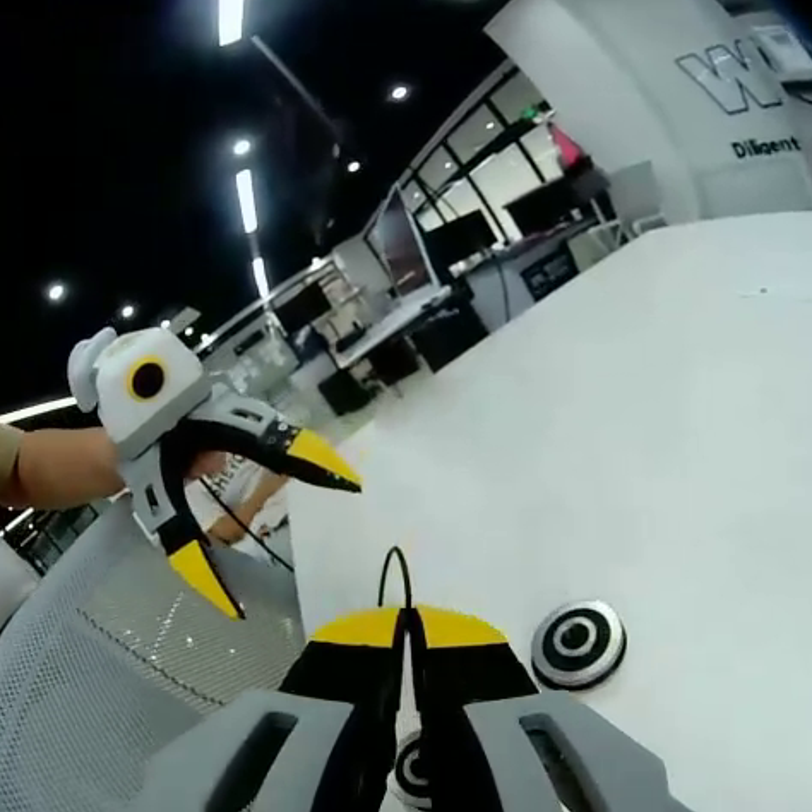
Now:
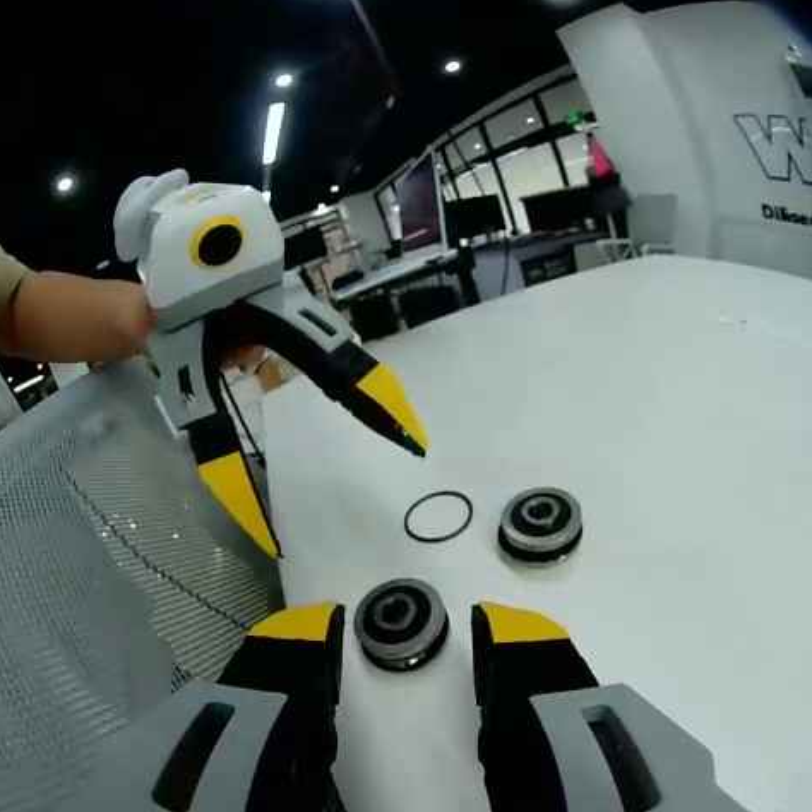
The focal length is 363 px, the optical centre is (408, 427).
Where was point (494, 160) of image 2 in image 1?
[467, 174]
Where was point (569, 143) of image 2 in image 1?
[533, 138]
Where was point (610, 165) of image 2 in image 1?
[578, 149]
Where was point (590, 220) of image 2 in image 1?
[575, 210]
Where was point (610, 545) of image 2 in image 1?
[661, 646]
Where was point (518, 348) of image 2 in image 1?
[534, 389]
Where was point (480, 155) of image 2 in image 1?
[453, 173]
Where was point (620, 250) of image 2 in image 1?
[613, 234]
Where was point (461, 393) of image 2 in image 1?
[482, 461]
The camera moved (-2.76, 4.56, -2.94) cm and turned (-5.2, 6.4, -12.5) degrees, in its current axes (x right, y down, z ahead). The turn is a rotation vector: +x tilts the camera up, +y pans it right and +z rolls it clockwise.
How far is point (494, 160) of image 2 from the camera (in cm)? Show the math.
In image 1: (467, 174)
Lens distortion: too large to triangulate
Depth by eye ~ 308.7 cm
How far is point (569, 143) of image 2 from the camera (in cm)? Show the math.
In image 1: (533, 138)
Lens distortion: too large to triangulate
Depth by eye ~ 224.1 cm
